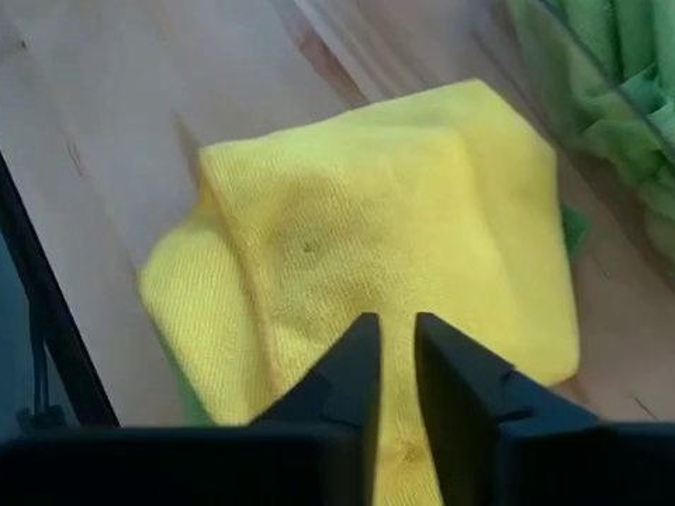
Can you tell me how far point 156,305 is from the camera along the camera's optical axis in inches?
7.86

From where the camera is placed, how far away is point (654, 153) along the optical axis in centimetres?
17.4

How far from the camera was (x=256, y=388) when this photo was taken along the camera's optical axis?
181 millimetres

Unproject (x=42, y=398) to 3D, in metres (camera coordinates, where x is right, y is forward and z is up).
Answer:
(-0.171, 0.270, -0.085)

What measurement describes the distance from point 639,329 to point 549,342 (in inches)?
2.36

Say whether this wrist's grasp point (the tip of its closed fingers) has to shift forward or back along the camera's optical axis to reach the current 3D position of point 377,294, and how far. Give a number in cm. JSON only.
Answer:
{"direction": "forward", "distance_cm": 6.4}

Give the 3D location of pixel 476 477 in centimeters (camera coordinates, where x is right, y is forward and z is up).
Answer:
(2.0, 6.6, -3.3)

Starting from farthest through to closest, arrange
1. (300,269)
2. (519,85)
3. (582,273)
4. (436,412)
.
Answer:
(519,85) > (582,273) > (300,269) > (436,412)

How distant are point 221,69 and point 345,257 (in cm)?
19.1

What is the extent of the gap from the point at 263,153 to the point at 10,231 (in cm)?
22.2

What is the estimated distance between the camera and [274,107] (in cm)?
28.8

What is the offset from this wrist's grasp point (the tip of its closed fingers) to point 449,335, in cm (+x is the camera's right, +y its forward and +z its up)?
(0.7, -1.9, 0.2)

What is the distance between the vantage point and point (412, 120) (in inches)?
8.48

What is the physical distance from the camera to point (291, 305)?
0.18 m

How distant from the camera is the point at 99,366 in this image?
28.2cm

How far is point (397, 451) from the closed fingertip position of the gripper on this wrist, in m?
0.09

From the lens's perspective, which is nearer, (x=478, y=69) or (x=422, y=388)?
(x=422, y=388)

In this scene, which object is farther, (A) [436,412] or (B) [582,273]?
(B) [582,273]

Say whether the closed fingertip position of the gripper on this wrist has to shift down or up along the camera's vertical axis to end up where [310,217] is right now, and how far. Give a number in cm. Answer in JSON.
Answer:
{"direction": "up", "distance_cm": 3.4}

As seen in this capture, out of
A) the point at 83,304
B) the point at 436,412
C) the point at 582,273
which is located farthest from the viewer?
the point at 83,304

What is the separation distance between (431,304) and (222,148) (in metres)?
0.12

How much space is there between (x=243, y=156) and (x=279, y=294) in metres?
0.07

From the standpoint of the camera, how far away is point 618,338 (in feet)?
0.71

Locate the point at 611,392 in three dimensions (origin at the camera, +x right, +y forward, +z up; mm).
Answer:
(133, 214, -68)

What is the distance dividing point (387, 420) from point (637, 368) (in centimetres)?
13.5

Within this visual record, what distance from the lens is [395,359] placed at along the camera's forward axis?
0.546ft
